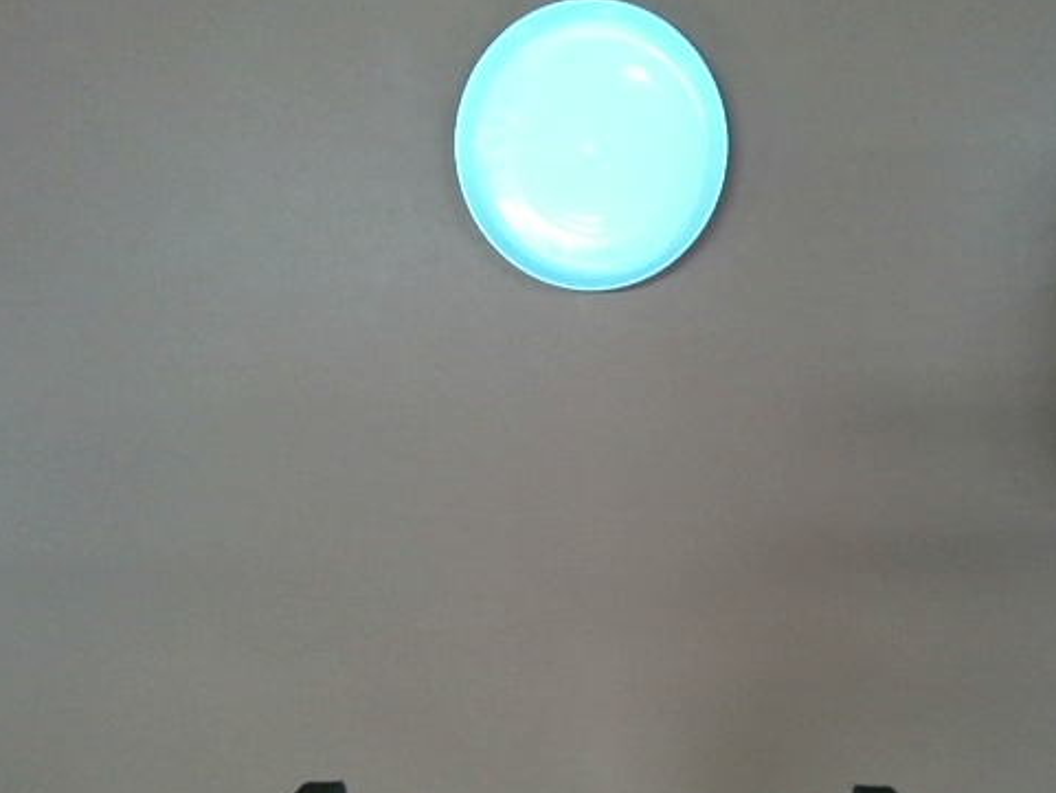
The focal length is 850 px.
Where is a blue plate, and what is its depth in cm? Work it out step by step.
Location: (589, 124)
Opposite edges: (491, 44), (691, 244)
Span in the image = √((691 − 491)² + (244 − 44)²) = 283 px
Real span ≈ 18.5 cm
Distance = focal length × real span ÷ span in the image = 850 × 18.5 ÷ 283 = 55.6 cm
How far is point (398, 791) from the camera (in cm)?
71.7
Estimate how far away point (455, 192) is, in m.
0.599
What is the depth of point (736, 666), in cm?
67.4
